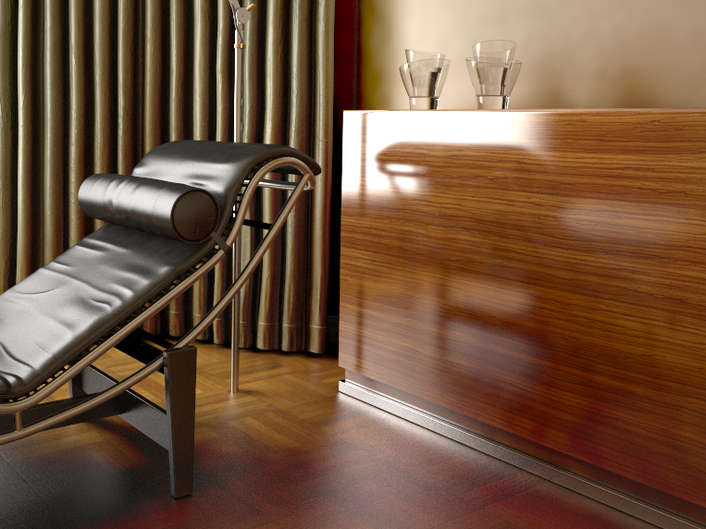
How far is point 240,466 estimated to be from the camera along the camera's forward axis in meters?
2.09

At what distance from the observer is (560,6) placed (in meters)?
2.39

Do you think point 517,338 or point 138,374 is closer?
point 138,374

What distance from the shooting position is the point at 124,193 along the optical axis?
202 cm

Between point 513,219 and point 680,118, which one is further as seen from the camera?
point 513,219

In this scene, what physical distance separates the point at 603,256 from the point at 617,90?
65 cm

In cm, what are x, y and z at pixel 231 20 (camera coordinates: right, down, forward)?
(-45, -90, 294)

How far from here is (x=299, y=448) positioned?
2.22 metres

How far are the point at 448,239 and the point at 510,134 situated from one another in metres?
0.35

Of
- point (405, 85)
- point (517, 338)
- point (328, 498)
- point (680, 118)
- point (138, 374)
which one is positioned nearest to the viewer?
point (680, 118)

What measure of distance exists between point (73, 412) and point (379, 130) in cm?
117

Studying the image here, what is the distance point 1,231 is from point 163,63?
894mm

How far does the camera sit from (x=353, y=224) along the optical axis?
2.53 m

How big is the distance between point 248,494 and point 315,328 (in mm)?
1113

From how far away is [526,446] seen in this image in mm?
2138

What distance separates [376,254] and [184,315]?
3.51 ft

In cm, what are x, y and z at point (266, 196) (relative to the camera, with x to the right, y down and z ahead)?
(-32, -25, 298)

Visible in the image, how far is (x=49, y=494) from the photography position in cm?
190

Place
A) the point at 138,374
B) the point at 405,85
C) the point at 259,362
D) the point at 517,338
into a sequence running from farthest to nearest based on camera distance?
1. the point at 259,362
2. the point at 405,85
3. the point at 517,338
4. the point at 138,374

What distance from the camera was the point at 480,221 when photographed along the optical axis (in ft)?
7.01

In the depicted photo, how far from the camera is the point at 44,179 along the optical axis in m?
3.04

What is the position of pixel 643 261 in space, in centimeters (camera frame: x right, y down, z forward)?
(62, -1, 180)

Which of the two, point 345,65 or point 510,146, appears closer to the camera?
point 510,146
